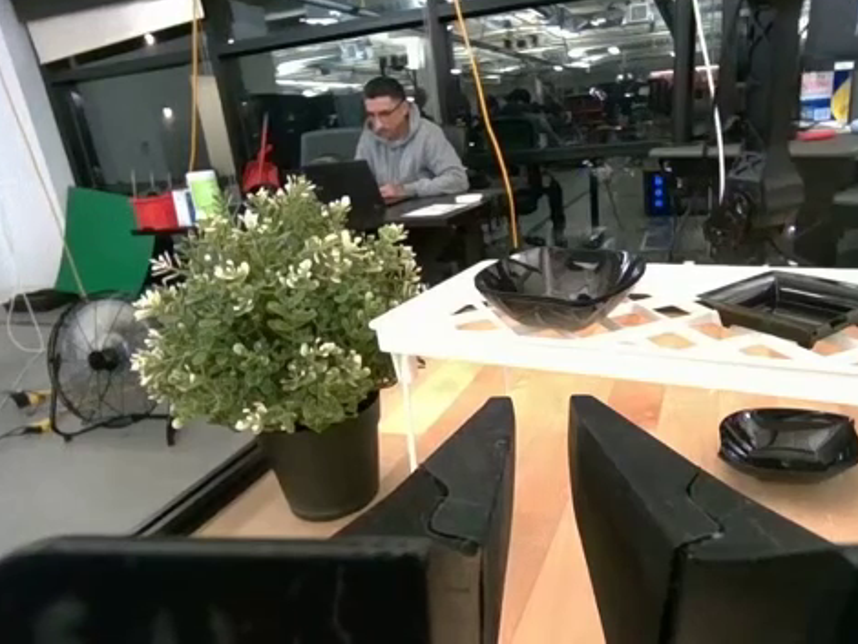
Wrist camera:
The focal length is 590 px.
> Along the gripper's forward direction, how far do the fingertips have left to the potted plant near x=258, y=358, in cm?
18.9
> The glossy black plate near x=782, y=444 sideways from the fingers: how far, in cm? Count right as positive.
18.3
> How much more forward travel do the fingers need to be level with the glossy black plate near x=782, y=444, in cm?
24.3
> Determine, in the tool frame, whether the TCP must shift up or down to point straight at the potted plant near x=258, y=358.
down
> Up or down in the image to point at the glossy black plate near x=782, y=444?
down
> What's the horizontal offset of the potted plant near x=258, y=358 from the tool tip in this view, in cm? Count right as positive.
-13.3
